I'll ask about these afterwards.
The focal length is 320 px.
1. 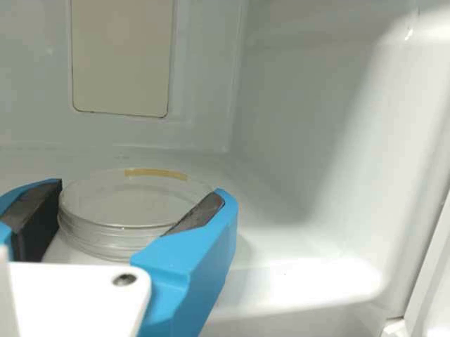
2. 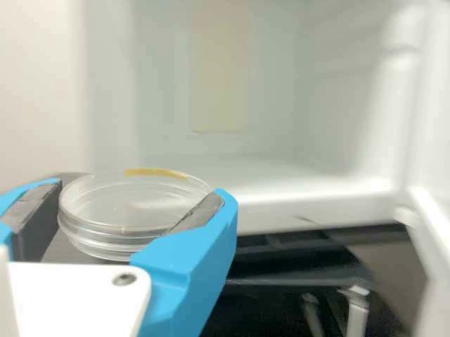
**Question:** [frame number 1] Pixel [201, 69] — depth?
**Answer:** 35 cm.

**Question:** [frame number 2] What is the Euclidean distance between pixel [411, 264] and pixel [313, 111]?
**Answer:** 27 cm.

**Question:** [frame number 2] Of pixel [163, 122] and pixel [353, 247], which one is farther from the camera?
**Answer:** Pixel [163, 122].

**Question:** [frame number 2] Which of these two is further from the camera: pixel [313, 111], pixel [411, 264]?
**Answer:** Pixel [313, 111].

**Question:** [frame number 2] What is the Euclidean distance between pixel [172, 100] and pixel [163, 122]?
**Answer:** 4 cm.

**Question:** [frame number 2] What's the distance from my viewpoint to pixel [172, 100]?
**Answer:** 54 cm.

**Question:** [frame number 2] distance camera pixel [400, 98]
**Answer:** 32 cm.

